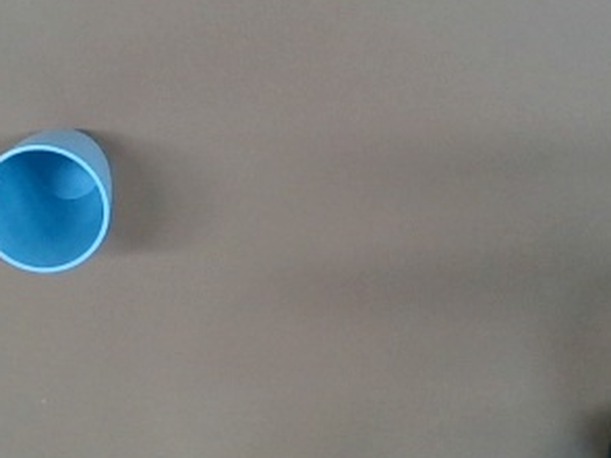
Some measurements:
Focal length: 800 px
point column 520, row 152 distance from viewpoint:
23.6 in.
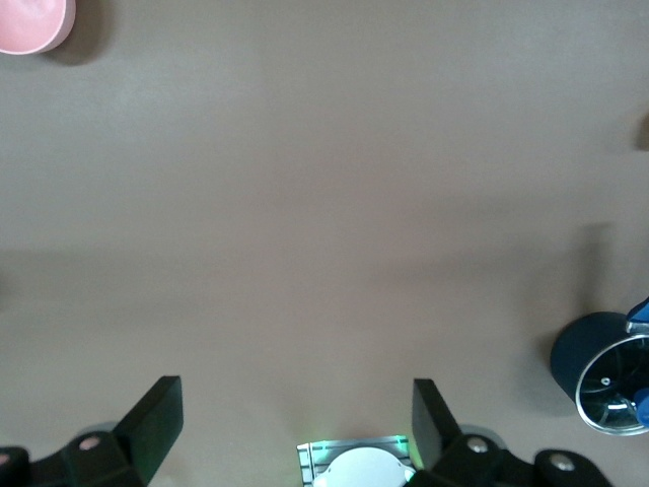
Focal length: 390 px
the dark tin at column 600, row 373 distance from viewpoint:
22.4 in.
